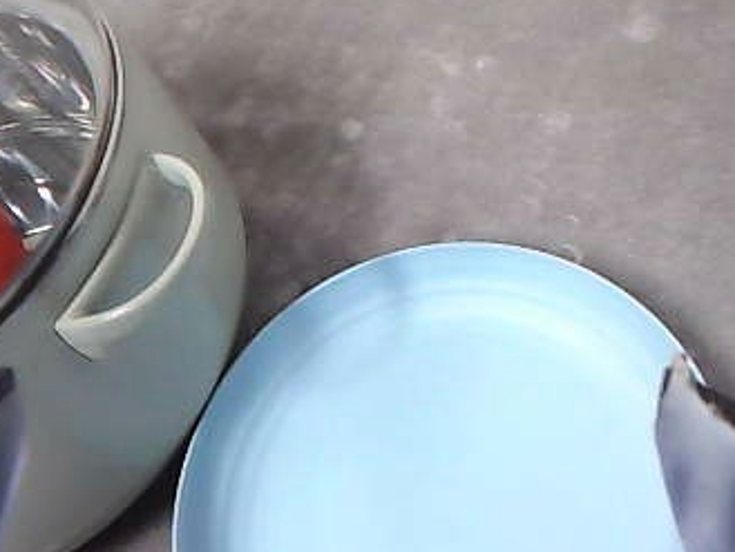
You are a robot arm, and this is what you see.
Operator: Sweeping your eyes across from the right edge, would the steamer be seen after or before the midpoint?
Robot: after
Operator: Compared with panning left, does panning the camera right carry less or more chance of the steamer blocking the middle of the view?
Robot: less
